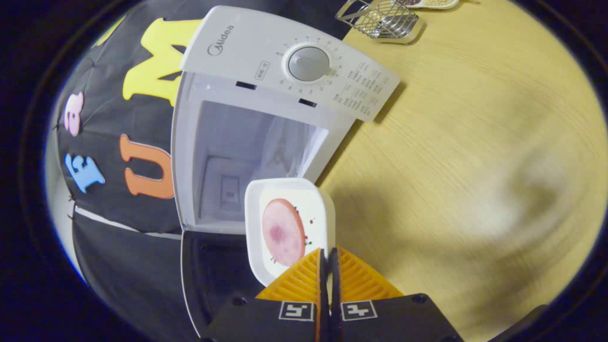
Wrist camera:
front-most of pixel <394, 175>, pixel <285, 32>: Pixel <285, 32>.
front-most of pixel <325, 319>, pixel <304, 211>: Pixel <325, 319>.
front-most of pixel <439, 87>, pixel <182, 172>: Pixel <439, 87>.
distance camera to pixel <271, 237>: 212 mm.
